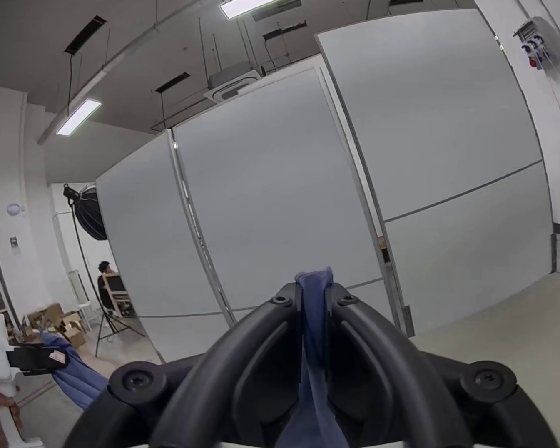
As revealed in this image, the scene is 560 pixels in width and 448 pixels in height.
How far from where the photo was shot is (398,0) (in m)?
3.97

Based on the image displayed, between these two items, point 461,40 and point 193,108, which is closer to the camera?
point 461,40

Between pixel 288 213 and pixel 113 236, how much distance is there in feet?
4.88

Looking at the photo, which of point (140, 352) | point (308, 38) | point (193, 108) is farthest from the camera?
point (193, 108)

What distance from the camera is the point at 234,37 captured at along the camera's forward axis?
15.477 feet

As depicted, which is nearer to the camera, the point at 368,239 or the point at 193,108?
the point at 368,239

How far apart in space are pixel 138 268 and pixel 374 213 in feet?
5.55

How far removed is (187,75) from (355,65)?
665.8 cm

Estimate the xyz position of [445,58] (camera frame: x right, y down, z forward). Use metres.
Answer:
(0.907, -0.895, 0.863)

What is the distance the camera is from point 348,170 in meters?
1.13

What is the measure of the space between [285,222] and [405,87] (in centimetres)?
97.4

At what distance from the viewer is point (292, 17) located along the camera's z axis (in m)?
4.48

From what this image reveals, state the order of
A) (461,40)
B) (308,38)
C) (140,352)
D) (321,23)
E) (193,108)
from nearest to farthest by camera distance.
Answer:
(461,40), (140,352), (321,23), (308,38), (193,108)

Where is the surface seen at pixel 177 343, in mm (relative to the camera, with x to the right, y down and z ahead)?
(-828, 967, 1666)

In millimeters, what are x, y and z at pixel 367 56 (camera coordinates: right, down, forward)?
(454, -892, 984)

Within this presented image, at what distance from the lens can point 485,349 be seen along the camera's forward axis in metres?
0.53

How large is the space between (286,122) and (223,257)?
2.796 ft

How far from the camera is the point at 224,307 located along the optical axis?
57.45 inches

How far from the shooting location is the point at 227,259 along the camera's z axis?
4.574 ft

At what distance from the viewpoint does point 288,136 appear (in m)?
1.18

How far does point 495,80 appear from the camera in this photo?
791 mm

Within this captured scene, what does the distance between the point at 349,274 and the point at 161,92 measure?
7712mm

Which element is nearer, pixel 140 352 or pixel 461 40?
pixel 461 40
